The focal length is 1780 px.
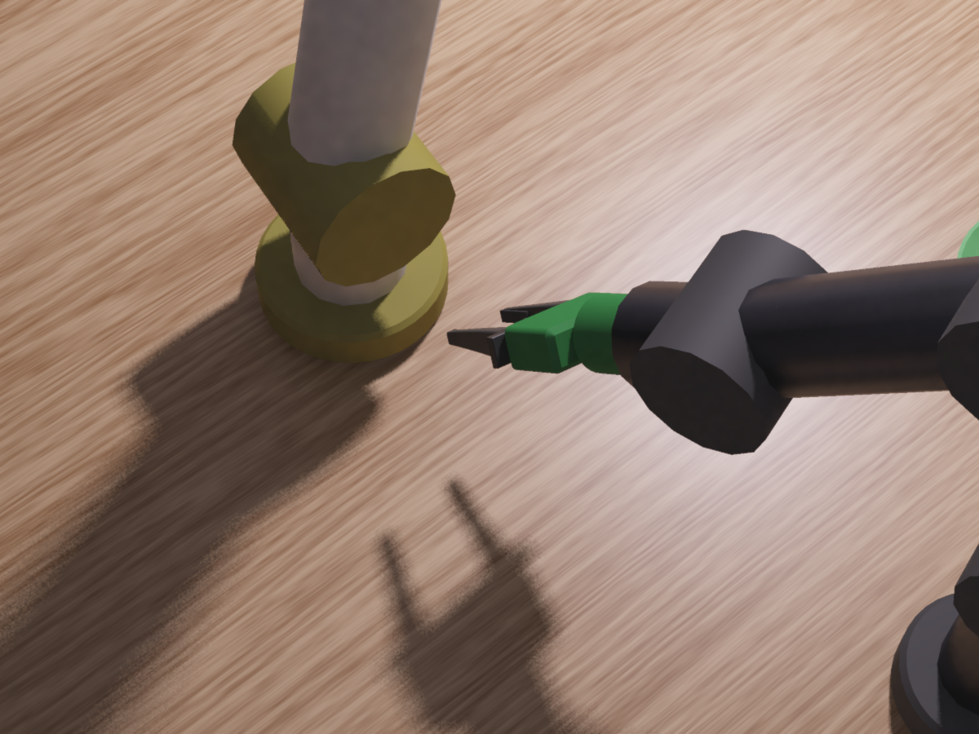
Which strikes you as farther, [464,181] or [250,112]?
[464,181]

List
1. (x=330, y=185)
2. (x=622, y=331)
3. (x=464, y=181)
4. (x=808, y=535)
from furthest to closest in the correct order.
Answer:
1. (x=464, y=181)
2. (x=808, y=535)
3. (x=330, y=185)
4. (x=622, y=331)

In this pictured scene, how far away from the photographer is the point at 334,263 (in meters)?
1.207

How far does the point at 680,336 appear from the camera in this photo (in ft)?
3.224

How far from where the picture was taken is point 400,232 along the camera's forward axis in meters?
1.224

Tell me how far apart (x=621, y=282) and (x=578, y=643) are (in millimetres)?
299

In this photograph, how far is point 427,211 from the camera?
4.011 feet

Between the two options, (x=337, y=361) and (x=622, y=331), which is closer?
(x=622, y=331)

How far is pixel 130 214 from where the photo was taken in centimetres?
138.9

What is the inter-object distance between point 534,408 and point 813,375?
37.6cm

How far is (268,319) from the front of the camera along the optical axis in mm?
1326

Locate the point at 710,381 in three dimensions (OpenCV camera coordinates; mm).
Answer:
(122, 8, 981)

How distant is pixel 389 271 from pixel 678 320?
317mm

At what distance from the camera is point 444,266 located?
132.6 cm

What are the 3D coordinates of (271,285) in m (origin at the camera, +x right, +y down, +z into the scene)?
(-0.161, -0.060, 1.313)

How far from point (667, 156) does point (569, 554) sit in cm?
36.3

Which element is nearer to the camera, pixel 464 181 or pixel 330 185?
pixel 330 185

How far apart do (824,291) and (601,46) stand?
0.593 meters

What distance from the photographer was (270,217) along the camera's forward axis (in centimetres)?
138.9

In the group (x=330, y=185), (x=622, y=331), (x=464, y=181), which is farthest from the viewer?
(x=464, y=181)

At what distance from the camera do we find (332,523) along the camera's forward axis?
1.249 metres

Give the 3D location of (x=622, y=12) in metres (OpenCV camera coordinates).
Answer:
(0.112, -0.300, 1.508)

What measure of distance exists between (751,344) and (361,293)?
1.310ft
